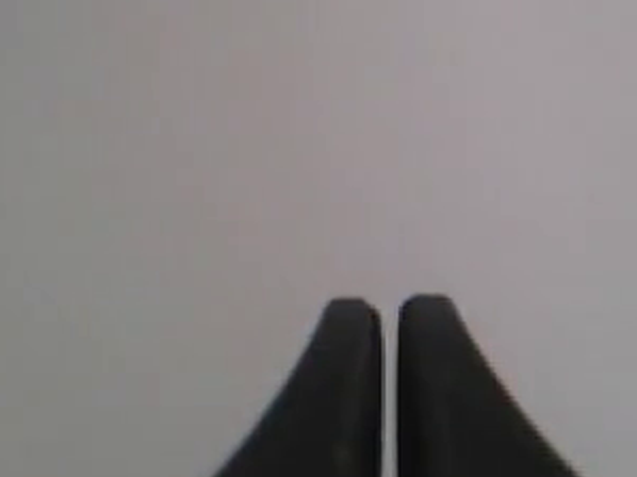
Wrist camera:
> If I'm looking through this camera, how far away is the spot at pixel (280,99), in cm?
37.8 cm.
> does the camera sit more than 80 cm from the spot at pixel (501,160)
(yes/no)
No.
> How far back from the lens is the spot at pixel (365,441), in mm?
91 mm.
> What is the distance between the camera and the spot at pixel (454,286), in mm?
370 mm.
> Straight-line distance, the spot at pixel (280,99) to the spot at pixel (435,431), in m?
0.297 m.
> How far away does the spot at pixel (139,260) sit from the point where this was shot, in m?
0.378 m.
